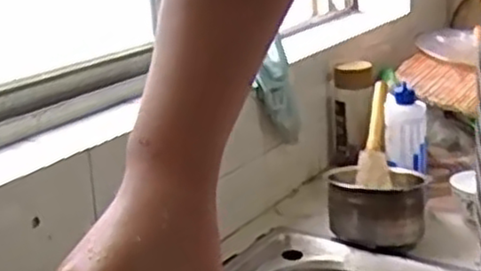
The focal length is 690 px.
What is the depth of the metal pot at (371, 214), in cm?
104.3
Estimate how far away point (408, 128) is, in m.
1.077
